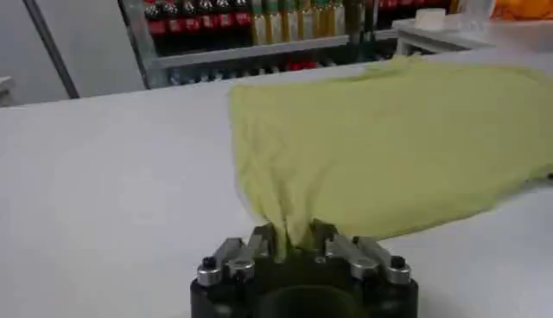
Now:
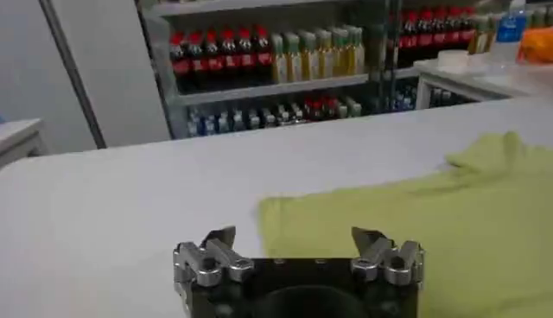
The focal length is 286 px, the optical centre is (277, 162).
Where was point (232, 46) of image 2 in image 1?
[209, 5]
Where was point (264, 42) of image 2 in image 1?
[242, 1]
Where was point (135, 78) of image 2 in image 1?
[112, 42]
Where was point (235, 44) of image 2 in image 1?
[212, 3]
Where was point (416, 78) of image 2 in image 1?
[395, 39]
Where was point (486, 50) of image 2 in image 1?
[467, 10]
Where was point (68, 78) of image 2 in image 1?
[41, 42]
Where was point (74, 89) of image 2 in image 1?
[49, 54]
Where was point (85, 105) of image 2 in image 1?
[62, 72]
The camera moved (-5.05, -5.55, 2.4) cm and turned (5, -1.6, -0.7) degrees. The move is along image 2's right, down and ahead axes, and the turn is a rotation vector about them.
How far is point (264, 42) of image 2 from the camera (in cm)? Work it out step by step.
Same point in image 1: (242, 1)
Lens distortion: small
With the camera's turn undone = (242, 1) rotated by (-5, 1.6, 0.7) degrees = (253, 32)
Disparity in x = 253 − 264 = -11 px
Pixels from centre = 253 − 277 = -24 px
Depth = (focal length × move right − pixels from centre × move ahead) / disparity = (286 × (-5.05) − (-24) × 2.4) / (-11) = (-1444.3 − (-57.6)) / (-11) = -1386.7 / (-11) = 126.1 cm
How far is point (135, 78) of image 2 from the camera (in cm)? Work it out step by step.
Same point in image 1: (112, 42)
Lens distortion: small
With the camera's turn undone = (112, 42) rotated by (-5, 1.6, 0.7) degrees = (129, 70)
Disparity in y = 70 − 78 = -8 px, too small to triangulate
Depth by eye ≈ 174.2 cm
